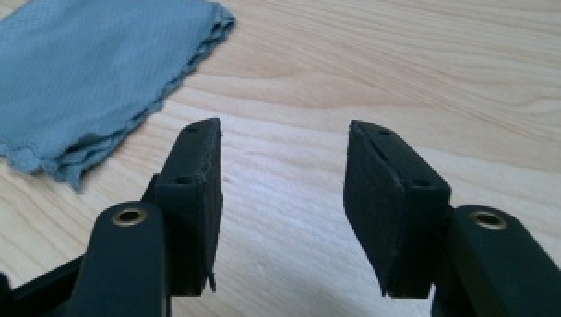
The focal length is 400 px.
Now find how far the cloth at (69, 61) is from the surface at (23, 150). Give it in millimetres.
Roughly 59 mm in a straight line.
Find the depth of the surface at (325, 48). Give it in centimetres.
Roughly 20.1 cm.
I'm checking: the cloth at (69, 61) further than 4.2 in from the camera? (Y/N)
Y.
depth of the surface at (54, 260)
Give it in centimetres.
I'd say 14.3 cm.
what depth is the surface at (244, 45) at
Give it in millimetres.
The depth is 207 mm.
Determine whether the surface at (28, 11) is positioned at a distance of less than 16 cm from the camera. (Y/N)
N.
